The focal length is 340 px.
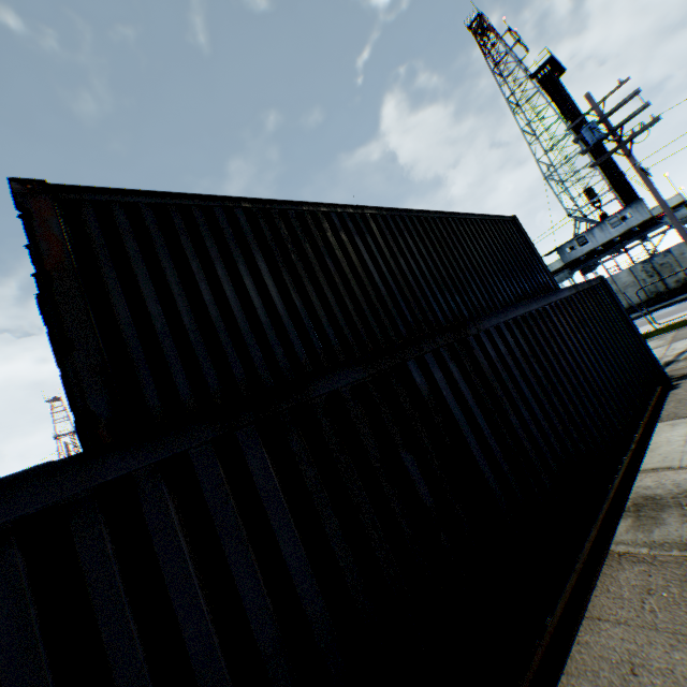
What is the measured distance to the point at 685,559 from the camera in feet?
10.9

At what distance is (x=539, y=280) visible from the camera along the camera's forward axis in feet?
33.6

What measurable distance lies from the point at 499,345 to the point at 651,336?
15.3 meters

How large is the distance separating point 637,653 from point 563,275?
1504 inches

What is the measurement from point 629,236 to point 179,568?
41.6 m

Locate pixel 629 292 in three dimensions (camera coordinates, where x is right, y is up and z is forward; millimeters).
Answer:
(22382, 3989, 26875)

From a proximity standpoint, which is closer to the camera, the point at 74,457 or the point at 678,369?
the point at 74,457

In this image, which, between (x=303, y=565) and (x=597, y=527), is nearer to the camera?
(x=303, y=565)

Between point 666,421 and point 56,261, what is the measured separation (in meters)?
9.49

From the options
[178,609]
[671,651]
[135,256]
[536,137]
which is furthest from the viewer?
[536,137]

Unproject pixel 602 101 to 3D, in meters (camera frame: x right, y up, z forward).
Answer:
(10.16, 9.49, 13.46)

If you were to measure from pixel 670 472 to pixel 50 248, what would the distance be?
7959 millimetres

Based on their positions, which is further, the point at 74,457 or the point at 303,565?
the point at 303,565

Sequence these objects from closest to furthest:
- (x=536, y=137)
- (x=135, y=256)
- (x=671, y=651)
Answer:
1. (x=671, y=651)
2. (x=135, y=256)
3. (x=536, y=137)

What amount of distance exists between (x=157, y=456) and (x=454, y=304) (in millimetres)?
6334

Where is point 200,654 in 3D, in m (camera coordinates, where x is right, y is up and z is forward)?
(-0.70, -1.52, 1.68)

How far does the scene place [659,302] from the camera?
84.1 ft

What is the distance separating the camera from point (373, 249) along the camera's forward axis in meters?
6.25

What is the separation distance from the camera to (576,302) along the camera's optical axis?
689cm

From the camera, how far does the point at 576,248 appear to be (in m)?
31.7

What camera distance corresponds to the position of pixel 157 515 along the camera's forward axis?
180 centimetres

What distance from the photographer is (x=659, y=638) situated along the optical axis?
2.73 meters

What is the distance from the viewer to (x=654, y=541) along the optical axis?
12.2 feet
